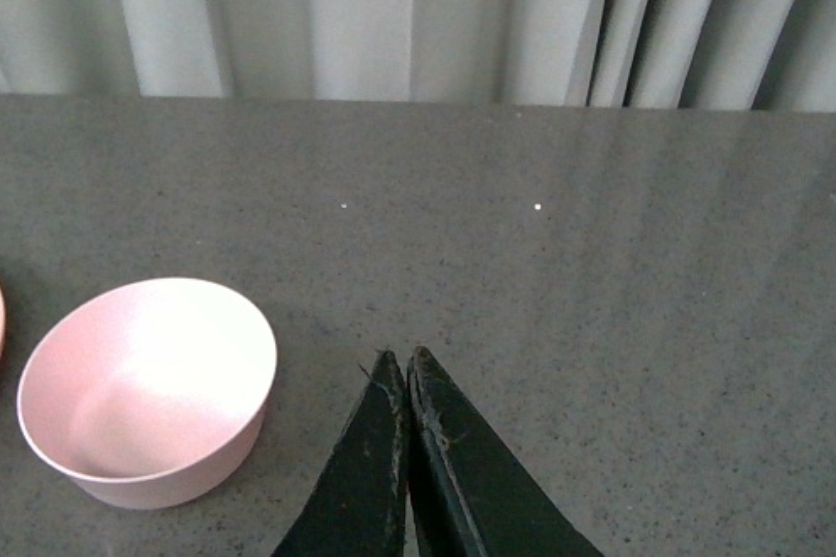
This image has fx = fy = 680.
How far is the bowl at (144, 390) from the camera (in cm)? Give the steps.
Physical size ≈ 12.2 cm
Edge pixels: (80, 486), (224, 287)
Apparent size = √((224 − 80)² + (486 − 287)²) = 246 px
Distance = focal length × physical size / apparent size = 680 × 12.2 / 246 = 33.7 cm
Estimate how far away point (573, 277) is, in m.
0.441
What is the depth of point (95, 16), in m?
0.645
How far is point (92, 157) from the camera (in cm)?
56.6
